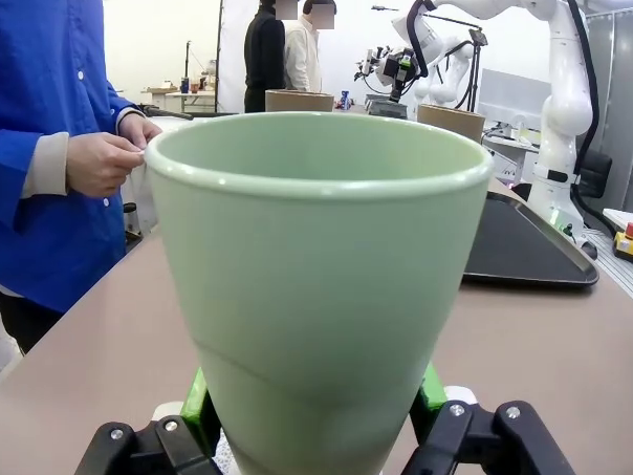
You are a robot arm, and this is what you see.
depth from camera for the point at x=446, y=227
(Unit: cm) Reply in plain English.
Looks like 6.1 cm.
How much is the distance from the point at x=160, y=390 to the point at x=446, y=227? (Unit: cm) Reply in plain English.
Straight line: 21.7 cm.
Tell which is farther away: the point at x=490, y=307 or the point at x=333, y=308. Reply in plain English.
the point at x=490, y=307
